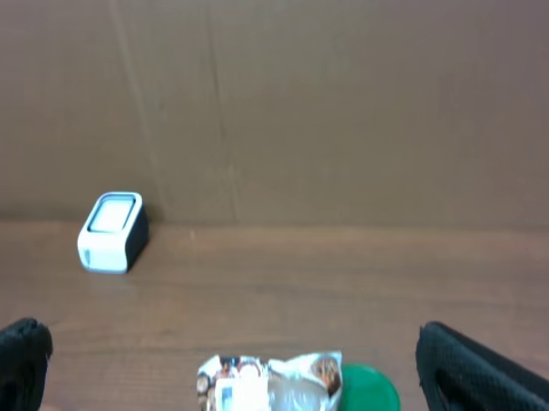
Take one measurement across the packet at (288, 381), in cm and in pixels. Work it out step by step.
Actual size ≈ 13.2 cm
Edge pixels: (197, 381), (341, 381)
Size in pixels = 341 - 197 = 144 px
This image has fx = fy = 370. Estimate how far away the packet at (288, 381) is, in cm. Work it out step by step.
Distance = focal length · actual size / size in pixels = 370 · 13.2 / 144 = 33.9 cm
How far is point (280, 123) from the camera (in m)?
0.60
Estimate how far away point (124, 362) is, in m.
0.47
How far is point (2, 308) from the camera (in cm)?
58.5
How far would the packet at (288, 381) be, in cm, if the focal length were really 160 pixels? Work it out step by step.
Distance = focal length · actual size / size in pixels = 160 · 13.2 / 144 = 14.7 cm
